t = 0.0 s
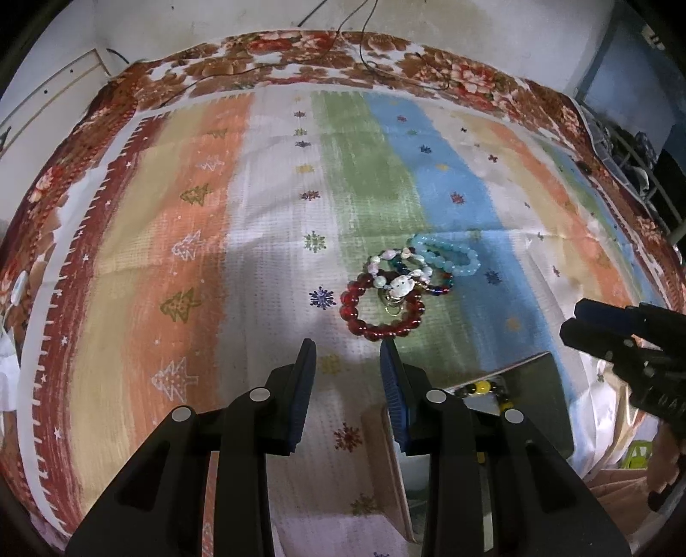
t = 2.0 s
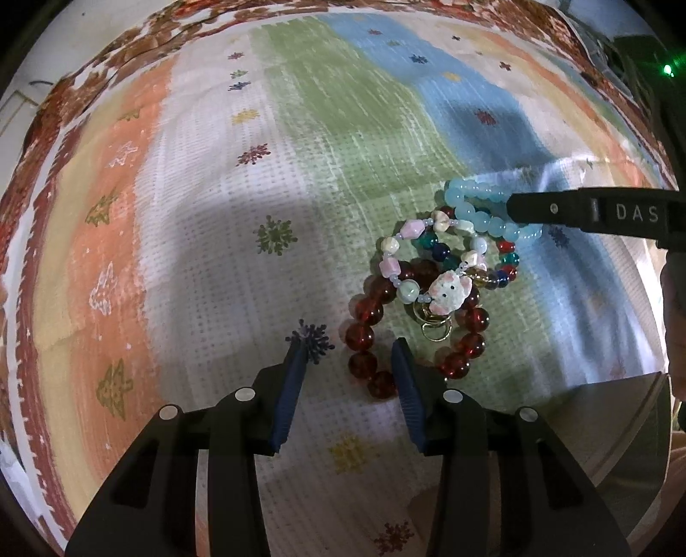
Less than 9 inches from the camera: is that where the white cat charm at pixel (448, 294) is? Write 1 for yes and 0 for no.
1

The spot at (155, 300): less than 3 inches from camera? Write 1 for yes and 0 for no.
0

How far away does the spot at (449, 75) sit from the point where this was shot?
The distance from the camera to the spot at (449, 75) is 7.5 inches.

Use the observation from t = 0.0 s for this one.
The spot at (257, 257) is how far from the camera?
The spot at (257, 257) appears at a camera distance of 9.3 inches.

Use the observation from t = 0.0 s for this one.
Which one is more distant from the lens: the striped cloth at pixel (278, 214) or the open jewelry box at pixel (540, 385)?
Between the striped cloth at pixel (278, 214) and the open jewelry box at pixel (540, 385), the more distant from the lens is the striped cloth.

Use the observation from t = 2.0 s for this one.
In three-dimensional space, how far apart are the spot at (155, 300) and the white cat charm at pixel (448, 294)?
The estimated distance from the white cat charm at pixel (448, 294) to the spot at (155, 300) is 6.1 inches.

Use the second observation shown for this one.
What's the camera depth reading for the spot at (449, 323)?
Measured from the camera, the spot at (449, 323) is 4.9 inches away.

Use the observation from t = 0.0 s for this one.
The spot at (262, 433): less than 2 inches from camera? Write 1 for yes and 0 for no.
0

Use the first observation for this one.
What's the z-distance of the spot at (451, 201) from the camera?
The z-distance from the camera to the spot at (451, 201) is 12.2 inches.

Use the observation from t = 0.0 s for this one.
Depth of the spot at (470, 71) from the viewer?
The z-distance from the camera to the spot at (470, 71) is 23.6 inches.

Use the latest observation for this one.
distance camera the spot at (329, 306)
From the lens, the spot at (329, 306) is about 4.9 inches away.

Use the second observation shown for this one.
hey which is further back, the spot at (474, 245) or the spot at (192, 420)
Between the spot at (474, 245) and the spot at (192, 420), the object deeper in the scene is the spot at (474, 245).

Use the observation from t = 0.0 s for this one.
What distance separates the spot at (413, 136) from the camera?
Measured from the camera, the spot at (413, 136) is 15.2 inches away.

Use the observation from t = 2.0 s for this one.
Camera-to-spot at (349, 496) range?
From where the picture was taken, the spot at (349, 496) is about 3.7 inches away.

